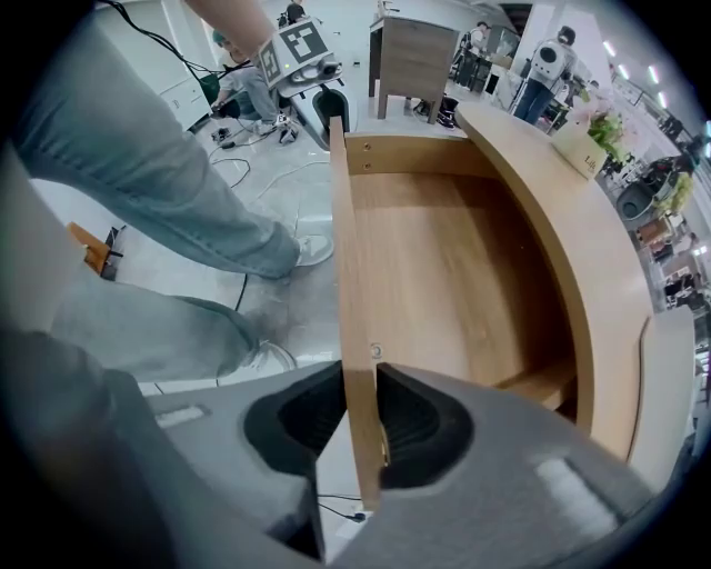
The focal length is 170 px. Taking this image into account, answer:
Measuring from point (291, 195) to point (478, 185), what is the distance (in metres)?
0.75

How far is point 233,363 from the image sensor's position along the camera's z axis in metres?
0.33

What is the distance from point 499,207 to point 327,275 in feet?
1.65

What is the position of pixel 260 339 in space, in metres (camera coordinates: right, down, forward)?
(-0.329, 0.204, 0.497)

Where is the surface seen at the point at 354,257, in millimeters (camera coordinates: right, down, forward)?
(-3, -14, 114)

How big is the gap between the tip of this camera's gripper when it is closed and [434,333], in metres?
0.10

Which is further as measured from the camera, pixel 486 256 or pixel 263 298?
pixel 263 298

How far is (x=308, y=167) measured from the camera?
2.594ft

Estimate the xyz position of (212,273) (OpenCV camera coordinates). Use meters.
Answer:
(-0.618, -0.018, 0.579)

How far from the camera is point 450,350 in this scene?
0.15 m

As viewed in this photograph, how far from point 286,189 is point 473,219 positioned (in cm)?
82.0

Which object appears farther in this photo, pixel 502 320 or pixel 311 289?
pixel 311 289

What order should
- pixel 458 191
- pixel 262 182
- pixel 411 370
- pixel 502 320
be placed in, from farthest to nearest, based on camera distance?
pixel 262 182 > pixel 458 191 > pixel 502 320 > pixel 411 370

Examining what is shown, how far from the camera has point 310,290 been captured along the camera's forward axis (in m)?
0.55

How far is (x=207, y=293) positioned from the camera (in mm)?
549

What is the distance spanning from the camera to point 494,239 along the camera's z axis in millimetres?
188

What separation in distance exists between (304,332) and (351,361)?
0.46 meters

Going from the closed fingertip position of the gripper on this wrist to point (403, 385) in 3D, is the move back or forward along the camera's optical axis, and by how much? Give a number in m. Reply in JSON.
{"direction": "back", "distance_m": 0.031}

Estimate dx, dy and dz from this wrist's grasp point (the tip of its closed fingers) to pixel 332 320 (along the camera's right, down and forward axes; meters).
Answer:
(-0.077, 0.081, 0.414)

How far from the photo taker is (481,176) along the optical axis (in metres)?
0.23

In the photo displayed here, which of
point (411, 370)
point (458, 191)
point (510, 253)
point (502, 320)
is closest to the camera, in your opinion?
point (411, 370)

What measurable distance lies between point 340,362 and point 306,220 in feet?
2.19

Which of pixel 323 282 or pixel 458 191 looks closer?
pixel 458 191

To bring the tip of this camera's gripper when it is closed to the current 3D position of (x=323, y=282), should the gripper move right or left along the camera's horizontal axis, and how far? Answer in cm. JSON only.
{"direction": "left", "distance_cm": 11.3}

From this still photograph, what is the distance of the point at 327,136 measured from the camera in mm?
208

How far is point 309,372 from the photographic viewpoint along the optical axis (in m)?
0.09

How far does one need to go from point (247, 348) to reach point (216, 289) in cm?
36.5
